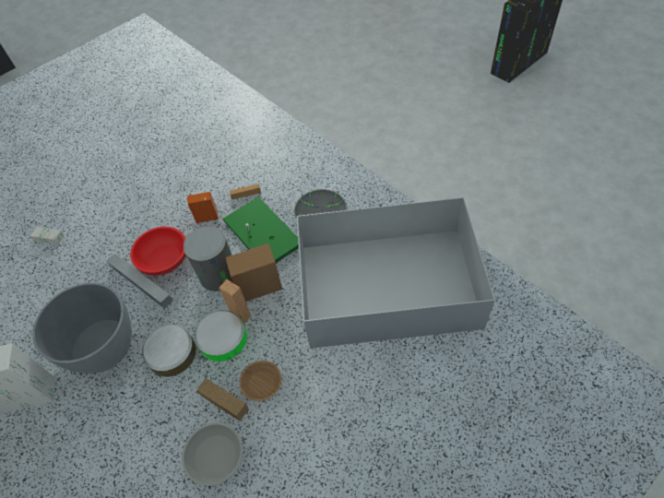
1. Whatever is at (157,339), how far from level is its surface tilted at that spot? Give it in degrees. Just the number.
0
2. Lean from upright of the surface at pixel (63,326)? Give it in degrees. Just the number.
15
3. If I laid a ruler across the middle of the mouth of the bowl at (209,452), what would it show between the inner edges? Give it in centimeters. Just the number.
8.6
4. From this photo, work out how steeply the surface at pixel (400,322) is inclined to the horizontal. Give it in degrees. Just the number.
90
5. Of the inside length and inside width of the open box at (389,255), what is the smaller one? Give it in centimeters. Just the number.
21.1
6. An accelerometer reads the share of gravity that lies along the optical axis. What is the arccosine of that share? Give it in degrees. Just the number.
36
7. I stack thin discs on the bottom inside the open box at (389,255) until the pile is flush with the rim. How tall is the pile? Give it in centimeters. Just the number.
9.7
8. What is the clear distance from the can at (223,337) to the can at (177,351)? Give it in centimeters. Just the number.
0.6
